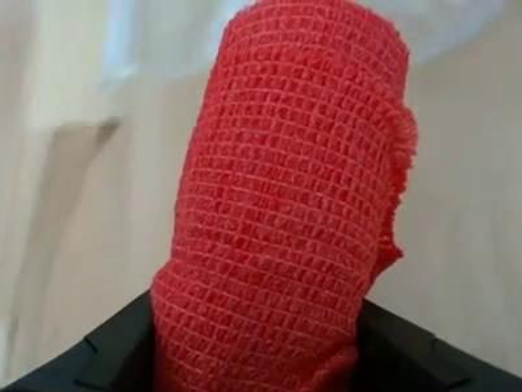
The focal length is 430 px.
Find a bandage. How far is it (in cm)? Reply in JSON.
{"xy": [293, 197], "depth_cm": 7.3}
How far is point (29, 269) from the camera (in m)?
0.14
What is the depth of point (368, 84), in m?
0.08
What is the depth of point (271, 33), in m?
0.08
